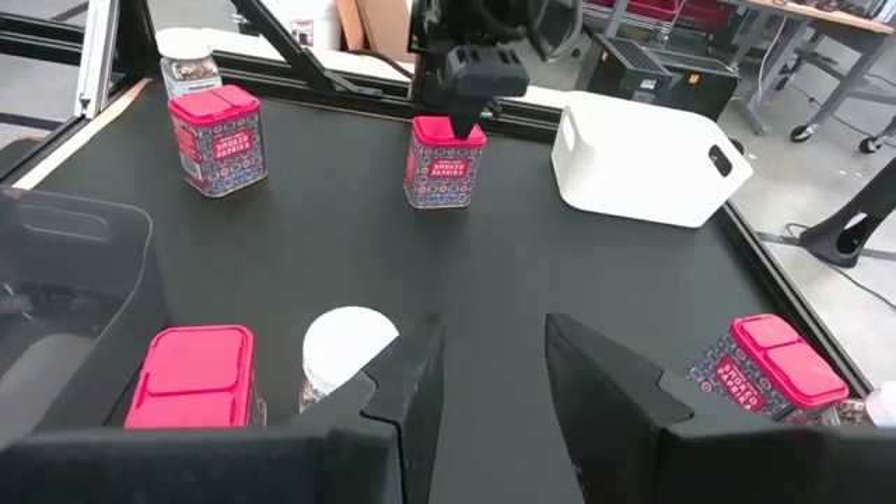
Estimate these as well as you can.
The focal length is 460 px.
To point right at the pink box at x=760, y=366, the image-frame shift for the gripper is down.
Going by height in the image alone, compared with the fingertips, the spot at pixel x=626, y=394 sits lower.
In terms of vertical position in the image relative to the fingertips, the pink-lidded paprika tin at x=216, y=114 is further up.
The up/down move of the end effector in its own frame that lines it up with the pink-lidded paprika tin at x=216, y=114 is 32 mm up.
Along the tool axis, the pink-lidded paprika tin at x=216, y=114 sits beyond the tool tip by 299 mm.
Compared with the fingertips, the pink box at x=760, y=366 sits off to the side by 190 mm right.
